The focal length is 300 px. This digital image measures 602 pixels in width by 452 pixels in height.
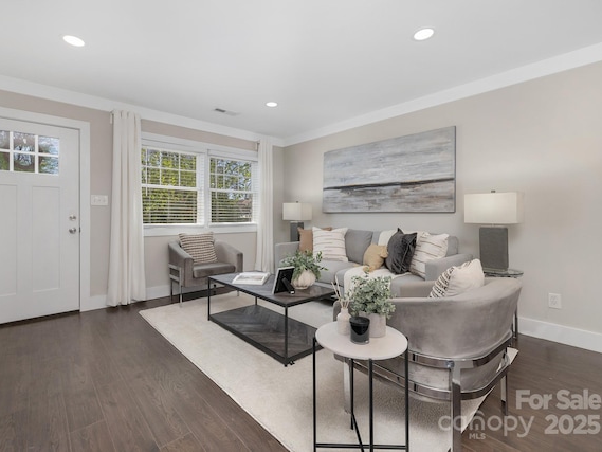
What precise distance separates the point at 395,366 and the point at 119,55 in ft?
10.9

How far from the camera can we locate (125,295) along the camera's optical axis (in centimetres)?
373

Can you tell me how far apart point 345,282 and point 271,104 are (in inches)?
96.6

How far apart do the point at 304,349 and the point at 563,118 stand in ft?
10.2

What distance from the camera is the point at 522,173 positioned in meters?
3.06

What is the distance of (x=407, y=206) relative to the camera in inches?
154

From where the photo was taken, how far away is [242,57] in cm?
276

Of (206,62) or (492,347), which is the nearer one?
(492,347)

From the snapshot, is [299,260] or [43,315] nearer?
[299,260]

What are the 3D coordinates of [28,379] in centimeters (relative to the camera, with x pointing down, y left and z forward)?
(108, 193, 202)

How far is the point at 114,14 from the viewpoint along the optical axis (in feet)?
6.97

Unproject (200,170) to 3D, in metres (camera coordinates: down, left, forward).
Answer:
(-0.87, 1.61, 4.70)

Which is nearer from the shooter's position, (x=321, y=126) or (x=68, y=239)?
(x=68, y=239)

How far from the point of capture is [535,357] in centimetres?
253

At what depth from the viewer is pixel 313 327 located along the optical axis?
3.05m

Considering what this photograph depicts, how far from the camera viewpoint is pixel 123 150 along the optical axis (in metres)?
3.75

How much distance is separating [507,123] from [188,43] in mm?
3139

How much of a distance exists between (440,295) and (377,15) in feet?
6.56

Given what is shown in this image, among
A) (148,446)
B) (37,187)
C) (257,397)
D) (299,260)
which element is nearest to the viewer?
(148,446)

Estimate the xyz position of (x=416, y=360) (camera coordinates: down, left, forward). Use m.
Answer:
(0.65, -0.56, 1.49)

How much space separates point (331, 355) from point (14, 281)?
3457 millimetres

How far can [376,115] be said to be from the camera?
13.9 feet

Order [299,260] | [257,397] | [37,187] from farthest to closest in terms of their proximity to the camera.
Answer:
1. [37,187]
2. [299,260]
3. [257,397]
